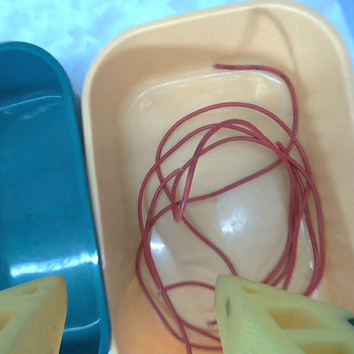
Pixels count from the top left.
> Is the orange bin seen at (113, 133) leftward or rightward of the gripper?
left
> how far do I still have to push forward to be even with the orange bin seen at (113, 133)
152 millimetres
> The orange bin seen at (113, 133) relative to the end effector axis, up/down, as seen from the wrist camera?
up by 7 millimetres
